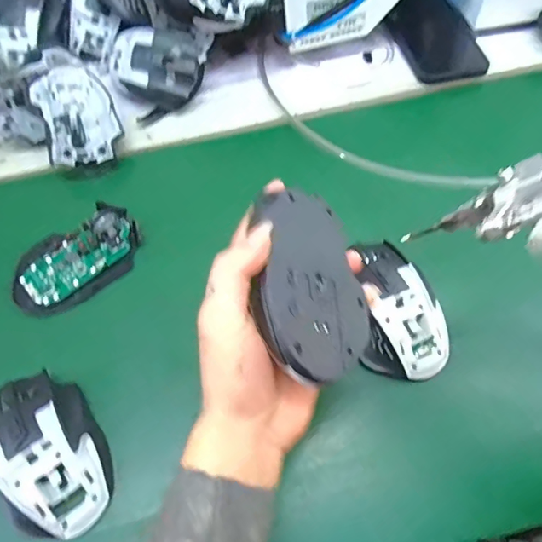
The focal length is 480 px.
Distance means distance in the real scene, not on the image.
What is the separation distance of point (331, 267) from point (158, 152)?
0.275 m

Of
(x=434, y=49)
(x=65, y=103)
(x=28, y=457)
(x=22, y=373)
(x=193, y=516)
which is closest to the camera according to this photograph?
(x=193, y=516)

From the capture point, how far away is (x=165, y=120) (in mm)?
499

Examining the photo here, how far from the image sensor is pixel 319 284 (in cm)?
27.4

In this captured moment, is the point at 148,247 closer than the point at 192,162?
Yes

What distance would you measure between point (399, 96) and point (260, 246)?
13.31 inches

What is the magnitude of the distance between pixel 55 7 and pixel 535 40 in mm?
517

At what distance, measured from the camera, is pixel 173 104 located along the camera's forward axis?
1.637ft

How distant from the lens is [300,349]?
0.249 m

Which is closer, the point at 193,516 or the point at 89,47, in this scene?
the point at 193,516

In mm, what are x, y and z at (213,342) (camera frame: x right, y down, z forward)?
(-29, 35, 240)

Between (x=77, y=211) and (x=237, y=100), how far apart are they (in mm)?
201

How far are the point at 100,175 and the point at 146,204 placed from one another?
0.186 ft

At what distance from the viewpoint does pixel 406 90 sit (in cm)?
50.8

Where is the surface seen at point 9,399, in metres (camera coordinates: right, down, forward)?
(-0.185, 0.091, 0.342)

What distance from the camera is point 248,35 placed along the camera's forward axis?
0.554m

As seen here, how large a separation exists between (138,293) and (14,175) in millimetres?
181

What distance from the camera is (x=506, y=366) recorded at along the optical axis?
0.380 m

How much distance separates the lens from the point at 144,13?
0.503 m

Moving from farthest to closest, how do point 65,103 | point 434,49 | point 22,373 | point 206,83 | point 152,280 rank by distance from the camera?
point 434,49, point 206,83, point 65,103, point 152,280, point 22,373

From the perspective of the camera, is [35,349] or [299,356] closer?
[299,356]

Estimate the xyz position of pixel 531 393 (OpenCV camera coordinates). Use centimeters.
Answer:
(20.2, 9.5, 37.4)

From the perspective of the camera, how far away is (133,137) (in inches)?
19.13
